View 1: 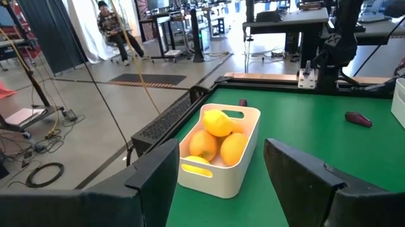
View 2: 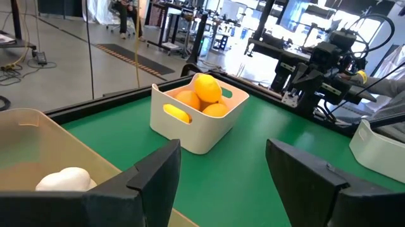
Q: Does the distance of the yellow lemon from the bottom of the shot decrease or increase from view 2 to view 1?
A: decrease
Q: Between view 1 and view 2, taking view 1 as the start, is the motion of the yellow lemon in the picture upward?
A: yes
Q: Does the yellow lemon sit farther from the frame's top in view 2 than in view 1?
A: no
